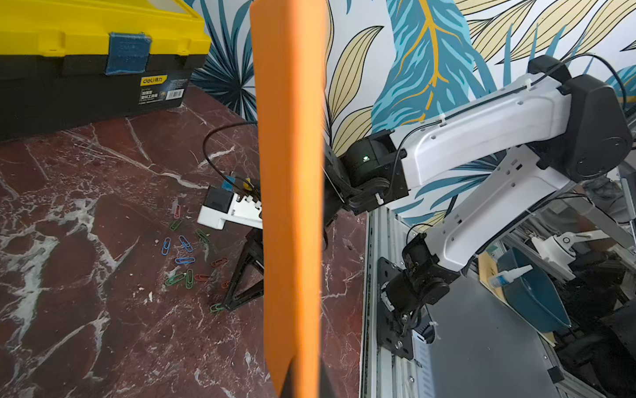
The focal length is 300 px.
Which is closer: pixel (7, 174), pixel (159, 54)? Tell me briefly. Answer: Pixel (7, 174).
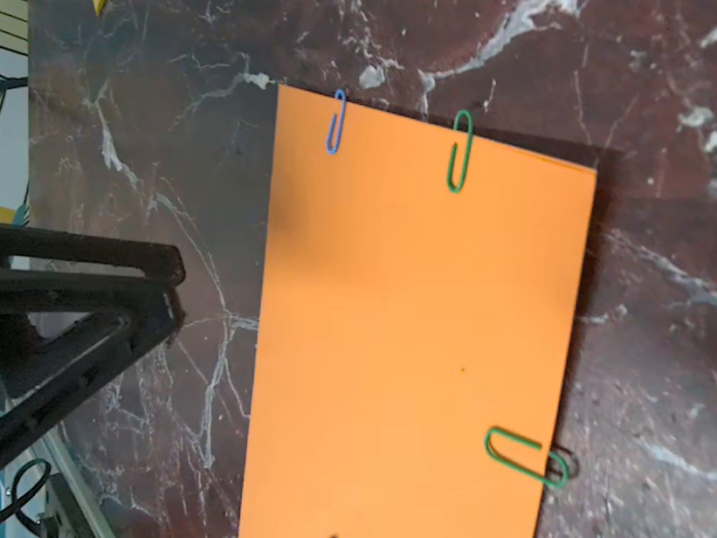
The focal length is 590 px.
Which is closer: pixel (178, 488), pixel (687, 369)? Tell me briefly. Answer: Pixel (687, 369).
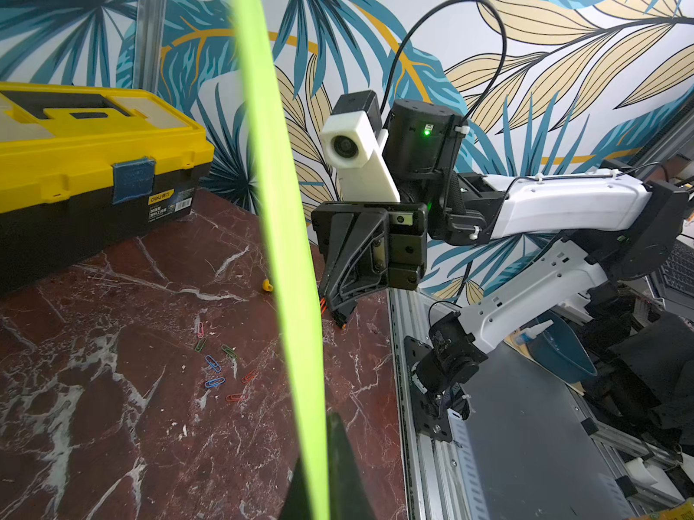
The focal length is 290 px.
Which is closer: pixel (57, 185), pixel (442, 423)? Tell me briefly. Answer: Pixel (57, 185).
